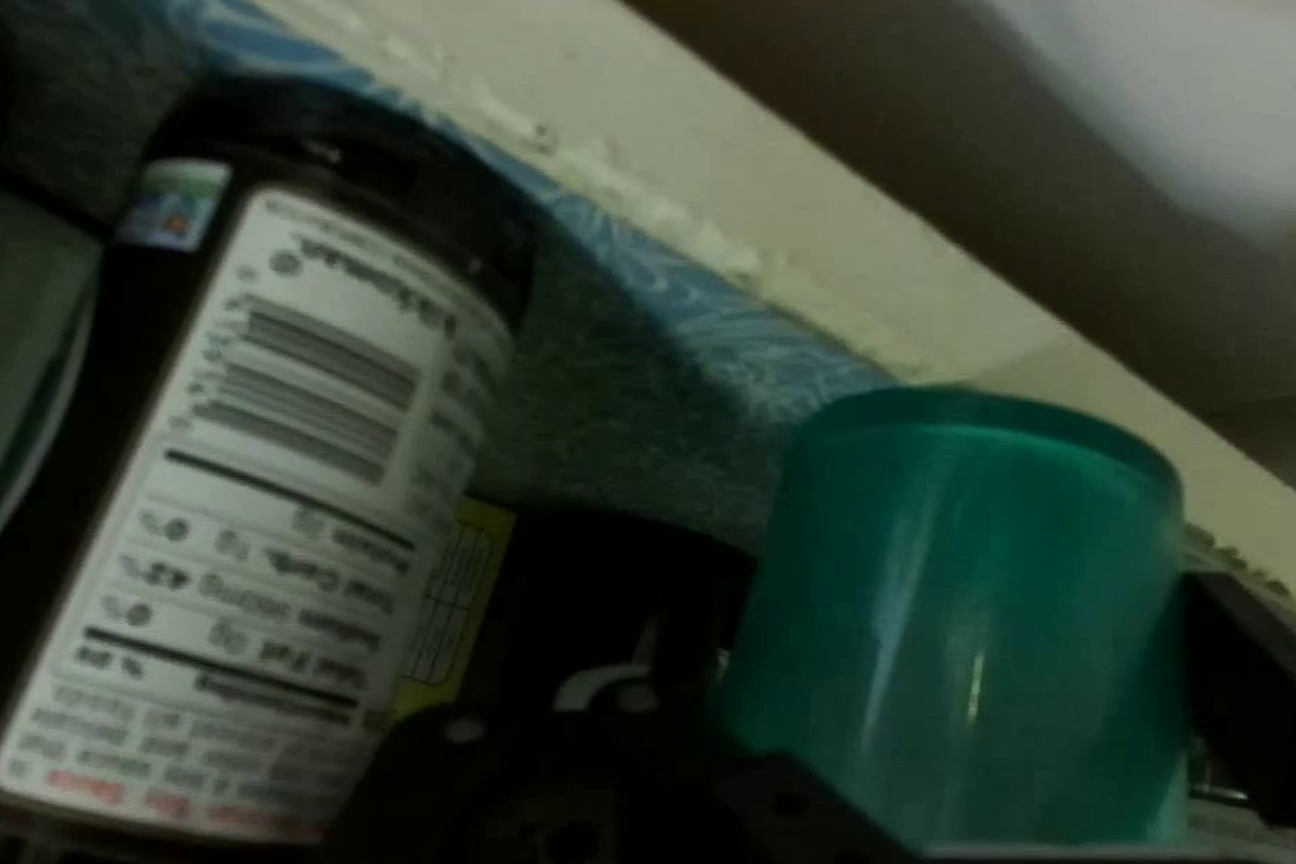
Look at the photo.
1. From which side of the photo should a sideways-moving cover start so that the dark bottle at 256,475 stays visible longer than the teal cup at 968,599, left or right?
right
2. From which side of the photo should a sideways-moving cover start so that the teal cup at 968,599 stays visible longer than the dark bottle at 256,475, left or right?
left
